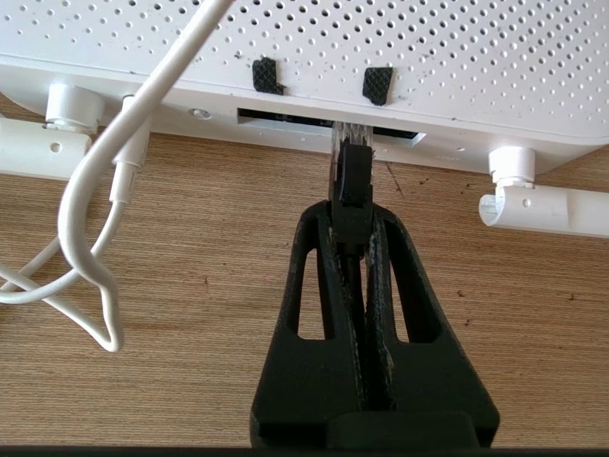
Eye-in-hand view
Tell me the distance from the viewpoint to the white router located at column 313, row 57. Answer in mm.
118 millimetres.
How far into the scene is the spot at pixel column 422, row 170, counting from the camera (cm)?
15.7 centimetres.
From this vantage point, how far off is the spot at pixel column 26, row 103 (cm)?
13.4 centimetres.
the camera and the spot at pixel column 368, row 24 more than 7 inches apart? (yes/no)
No.
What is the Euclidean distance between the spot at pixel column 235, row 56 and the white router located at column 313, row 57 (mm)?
22 millimetres.
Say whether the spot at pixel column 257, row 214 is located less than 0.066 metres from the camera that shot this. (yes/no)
No.
